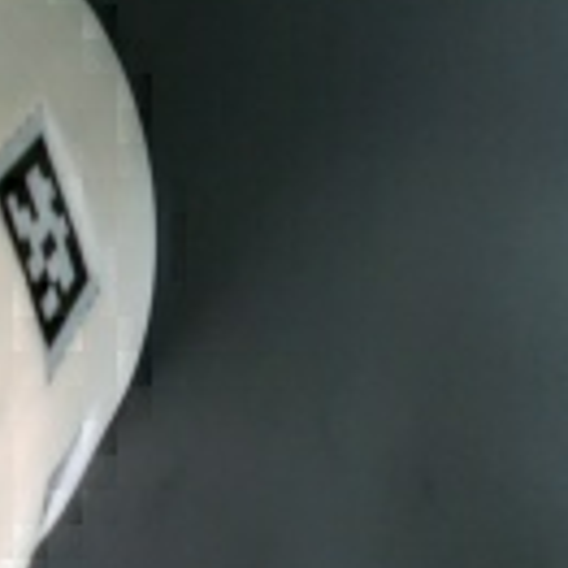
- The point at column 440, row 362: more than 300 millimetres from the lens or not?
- no
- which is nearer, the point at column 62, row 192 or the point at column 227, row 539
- the point at column 62, row 192
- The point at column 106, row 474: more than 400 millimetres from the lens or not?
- no
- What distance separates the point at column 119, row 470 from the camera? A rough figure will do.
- around 198 millimetres
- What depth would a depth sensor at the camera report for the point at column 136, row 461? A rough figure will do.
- around 197 millimetres
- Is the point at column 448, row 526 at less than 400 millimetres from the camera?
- yes
